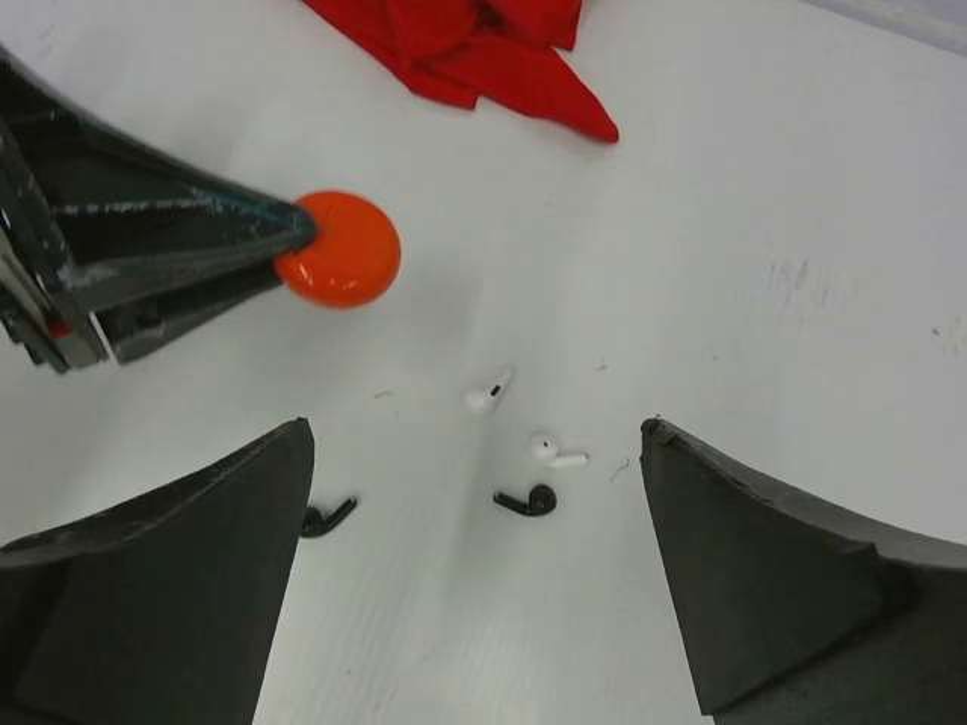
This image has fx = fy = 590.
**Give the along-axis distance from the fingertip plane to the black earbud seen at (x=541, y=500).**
6 cm forward.

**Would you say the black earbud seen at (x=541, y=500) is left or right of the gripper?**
Right.

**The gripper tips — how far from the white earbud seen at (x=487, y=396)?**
Close to 17 cm.

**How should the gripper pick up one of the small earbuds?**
Gently, with a light pinch.

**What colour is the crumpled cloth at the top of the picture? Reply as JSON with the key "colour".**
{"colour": "red"}

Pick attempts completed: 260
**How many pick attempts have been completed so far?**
260 pick attempts have been completed.

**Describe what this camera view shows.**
The view looks down on a white, slightly marked surface with a few small earbuds on it and some fabric at the top edge. A dark gripper-like arm comes in from the left with a round orange object at its tip, and two dark jaws show at the bottom corners.

